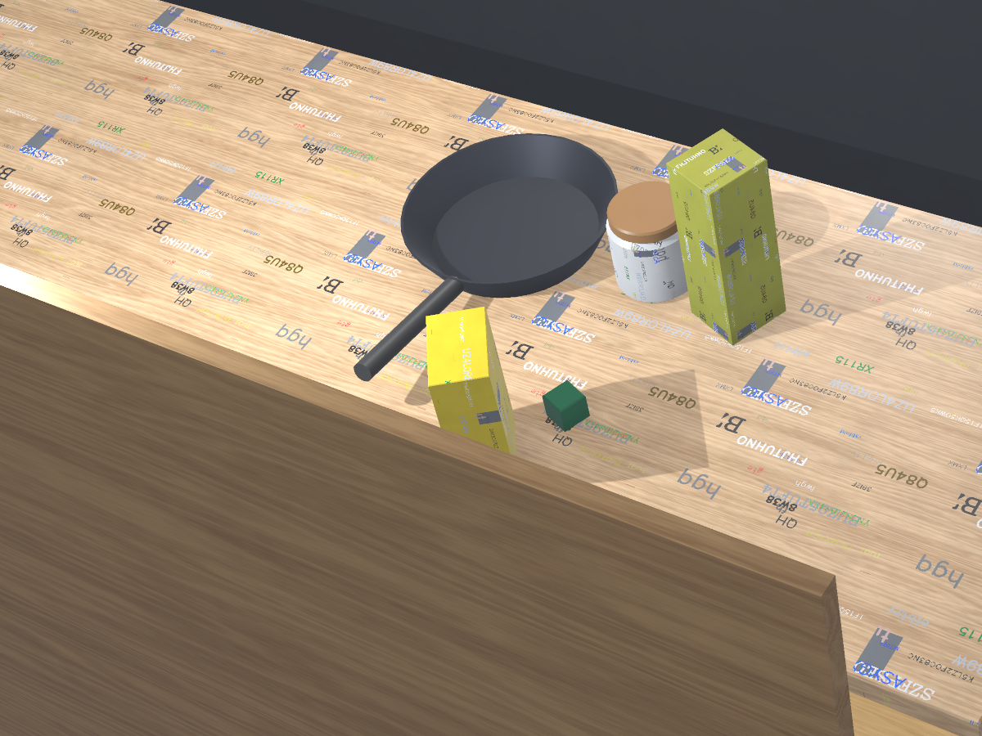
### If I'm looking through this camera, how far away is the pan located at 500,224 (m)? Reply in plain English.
Looking through the camera, the pan located at 500,224 is about 2.43 metres away.

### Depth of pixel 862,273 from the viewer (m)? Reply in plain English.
Pixel 862,273 lies at roughly 2.28 metres from the camera.

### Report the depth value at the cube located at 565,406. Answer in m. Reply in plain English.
The range from the camera to the cube located at 565,406 is 2.18 metres.

